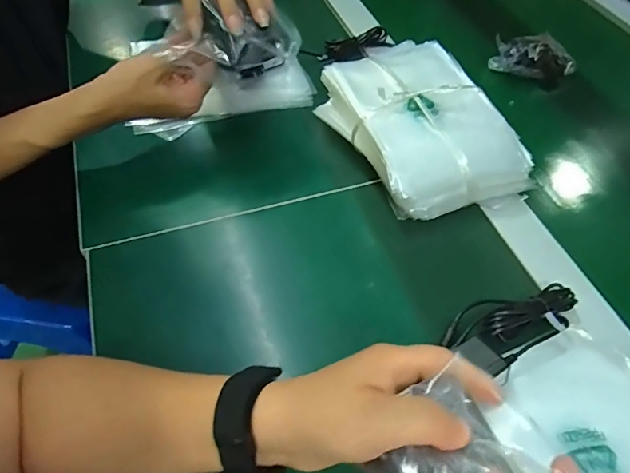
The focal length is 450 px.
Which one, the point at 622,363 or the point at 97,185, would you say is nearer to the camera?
the point at 622,363

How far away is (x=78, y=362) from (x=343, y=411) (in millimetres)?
189

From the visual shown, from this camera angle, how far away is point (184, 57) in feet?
1.386

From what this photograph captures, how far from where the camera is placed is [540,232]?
466 millimetres

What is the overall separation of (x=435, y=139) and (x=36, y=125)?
1.279 feet

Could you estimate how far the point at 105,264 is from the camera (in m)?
0.440

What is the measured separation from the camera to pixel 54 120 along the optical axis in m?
0.428

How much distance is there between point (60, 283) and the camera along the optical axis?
615 mm

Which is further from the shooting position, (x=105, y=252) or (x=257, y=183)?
(x=257, y=183)

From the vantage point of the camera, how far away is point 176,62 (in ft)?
1.401

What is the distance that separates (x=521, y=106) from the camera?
71.5 centimetres

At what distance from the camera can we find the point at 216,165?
1.708ft

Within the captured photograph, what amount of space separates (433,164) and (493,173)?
0.235 feet

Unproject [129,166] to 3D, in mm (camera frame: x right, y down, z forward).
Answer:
(-208, -79, 504)

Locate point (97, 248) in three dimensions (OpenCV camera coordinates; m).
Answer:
(-0.212, 0.011, 0.436)

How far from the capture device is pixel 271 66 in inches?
23.92

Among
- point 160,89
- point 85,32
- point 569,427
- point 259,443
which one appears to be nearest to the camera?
point 259,443

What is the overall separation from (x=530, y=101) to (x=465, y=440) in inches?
24.88

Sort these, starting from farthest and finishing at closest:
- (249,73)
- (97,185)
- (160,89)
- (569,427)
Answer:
1. (249,73)
2. (97,185)
3. (160,89)
4. (569,427)

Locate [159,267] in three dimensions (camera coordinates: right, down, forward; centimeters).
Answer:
(-15.3, 3.0, 44.1)

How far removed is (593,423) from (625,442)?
22mm

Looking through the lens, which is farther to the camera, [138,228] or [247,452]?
[138,228]

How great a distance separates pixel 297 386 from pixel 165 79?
0.335 metres
